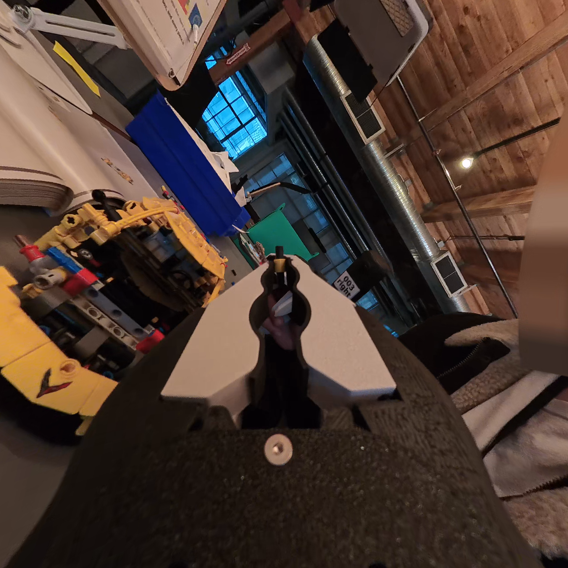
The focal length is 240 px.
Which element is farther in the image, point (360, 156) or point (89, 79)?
point (360, 156)

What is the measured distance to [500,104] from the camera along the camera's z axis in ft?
7.820

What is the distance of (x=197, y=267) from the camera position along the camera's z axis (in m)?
0.228

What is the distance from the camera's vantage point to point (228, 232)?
23.02 inches

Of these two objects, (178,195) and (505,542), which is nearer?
(505,542)

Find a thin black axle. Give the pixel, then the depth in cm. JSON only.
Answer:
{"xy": [280, 251], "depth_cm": 14.6}

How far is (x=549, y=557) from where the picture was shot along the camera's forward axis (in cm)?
16.2

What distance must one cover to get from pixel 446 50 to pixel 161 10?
359.1cm

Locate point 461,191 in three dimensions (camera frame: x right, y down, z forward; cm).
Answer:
(256.5, -133.9, 344.1)

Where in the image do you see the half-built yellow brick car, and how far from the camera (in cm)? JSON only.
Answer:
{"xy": [132, 252], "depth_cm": 15.3}

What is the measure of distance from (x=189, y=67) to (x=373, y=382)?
0.546 metres

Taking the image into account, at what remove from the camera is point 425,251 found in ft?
12.194

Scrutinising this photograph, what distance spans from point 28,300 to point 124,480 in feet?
0.393

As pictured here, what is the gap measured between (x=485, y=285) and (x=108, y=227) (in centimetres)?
510.4

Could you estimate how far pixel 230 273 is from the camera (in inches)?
20.44

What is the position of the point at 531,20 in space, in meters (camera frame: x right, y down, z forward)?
(1.945, -2.068, 1.873)

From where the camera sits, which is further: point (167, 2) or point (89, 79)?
point (89, 79)

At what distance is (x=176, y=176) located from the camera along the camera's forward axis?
50.6cm

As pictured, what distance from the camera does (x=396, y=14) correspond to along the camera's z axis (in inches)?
20.26
